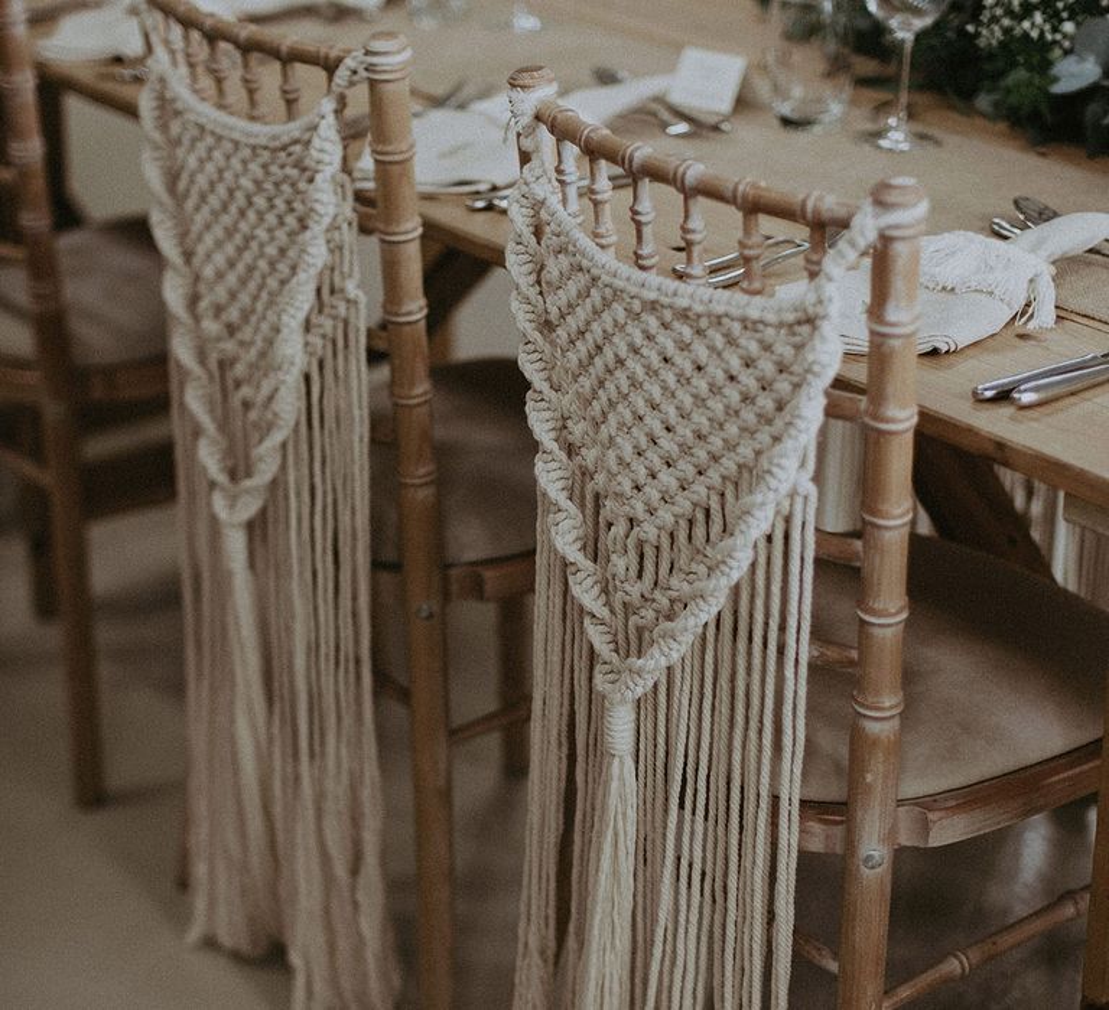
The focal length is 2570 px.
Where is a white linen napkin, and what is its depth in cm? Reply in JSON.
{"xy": [490, 143], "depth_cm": 249.4}
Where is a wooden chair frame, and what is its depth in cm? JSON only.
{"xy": [410, 433], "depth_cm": 231.4}
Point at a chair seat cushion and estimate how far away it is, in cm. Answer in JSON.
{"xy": [464, 463], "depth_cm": 245.6}
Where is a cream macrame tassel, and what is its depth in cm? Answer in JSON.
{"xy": [666, 613], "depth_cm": 201.8}
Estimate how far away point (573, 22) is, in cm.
300.3
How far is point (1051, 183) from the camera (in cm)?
243.4
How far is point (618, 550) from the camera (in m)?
2.042
